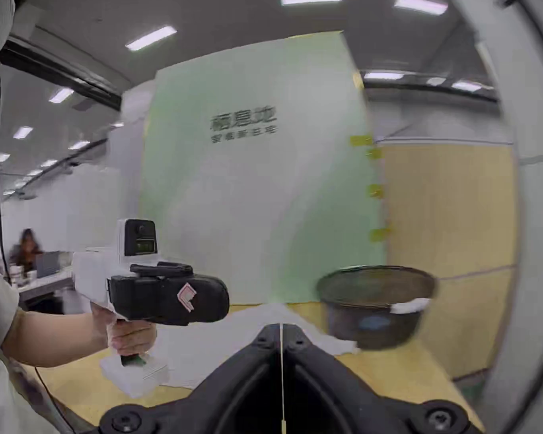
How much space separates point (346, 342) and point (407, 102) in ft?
21.89

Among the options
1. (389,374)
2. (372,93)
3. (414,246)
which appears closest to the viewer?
(389,374)

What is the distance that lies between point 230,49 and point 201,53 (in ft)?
14.98

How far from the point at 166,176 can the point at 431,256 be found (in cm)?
130.2

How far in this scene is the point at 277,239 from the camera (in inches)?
36.30

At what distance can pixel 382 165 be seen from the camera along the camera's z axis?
89.6cm

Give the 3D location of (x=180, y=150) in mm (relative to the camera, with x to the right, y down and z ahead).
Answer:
(-452, -333, 1043)

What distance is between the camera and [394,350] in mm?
458

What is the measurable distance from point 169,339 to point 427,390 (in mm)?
732

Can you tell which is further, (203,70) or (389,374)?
(203,70)

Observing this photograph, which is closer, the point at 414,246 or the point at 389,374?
the point at 389,374

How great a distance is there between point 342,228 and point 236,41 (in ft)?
17.09

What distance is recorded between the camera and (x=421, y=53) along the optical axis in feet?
12.34

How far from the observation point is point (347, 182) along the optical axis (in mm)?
898

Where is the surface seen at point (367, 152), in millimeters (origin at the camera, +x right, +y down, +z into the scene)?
(410, -282, 896)

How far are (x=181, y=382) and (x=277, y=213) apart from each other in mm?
702

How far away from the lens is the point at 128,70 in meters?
4.22

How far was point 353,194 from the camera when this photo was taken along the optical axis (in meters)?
0.89

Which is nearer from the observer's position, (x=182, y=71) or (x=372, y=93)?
(x=182, y=71)

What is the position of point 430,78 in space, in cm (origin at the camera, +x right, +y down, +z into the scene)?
(417.5, -379.5, 432.7)

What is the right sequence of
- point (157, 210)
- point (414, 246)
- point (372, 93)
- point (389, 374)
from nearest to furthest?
1. point (389, 374)
2. point (414, 246)
3. point (157, 210)
4. point (372, 93)

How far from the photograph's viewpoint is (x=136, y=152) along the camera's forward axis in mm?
1193

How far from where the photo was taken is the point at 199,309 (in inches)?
5.67
